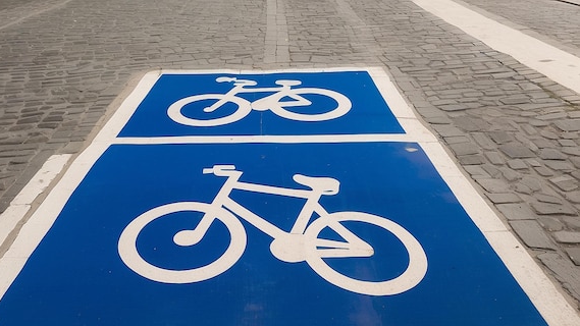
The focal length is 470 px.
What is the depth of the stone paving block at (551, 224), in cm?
380.7
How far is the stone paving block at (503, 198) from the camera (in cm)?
417.2
